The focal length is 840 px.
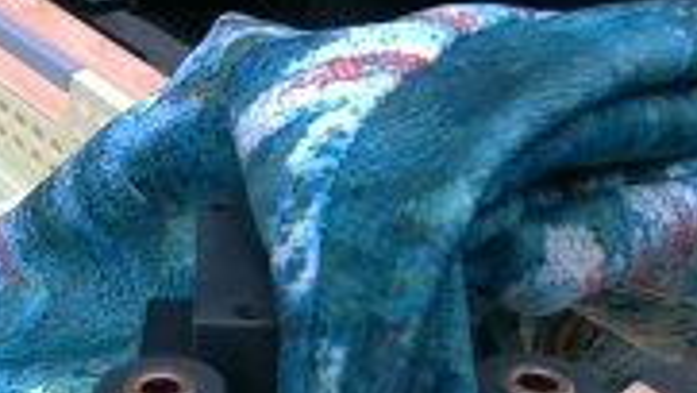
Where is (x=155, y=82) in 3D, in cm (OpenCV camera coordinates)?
(-13.2, -7.7, 55.9)

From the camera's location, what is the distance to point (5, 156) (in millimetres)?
448

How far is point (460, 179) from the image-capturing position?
7.8 centimetres

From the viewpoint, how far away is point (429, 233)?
75mm

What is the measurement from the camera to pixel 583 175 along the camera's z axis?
0.317 ft

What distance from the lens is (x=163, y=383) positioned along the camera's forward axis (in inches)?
2.87

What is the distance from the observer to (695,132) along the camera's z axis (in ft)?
0.337

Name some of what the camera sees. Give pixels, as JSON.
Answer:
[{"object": "cloth", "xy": [487, 175]}]

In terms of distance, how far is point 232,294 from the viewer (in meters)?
0.083

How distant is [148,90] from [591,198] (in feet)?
1.580

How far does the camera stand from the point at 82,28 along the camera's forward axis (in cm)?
59.4

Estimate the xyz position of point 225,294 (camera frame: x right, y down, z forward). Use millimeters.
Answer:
(-13, 10, 83)

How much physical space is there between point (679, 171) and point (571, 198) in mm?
18
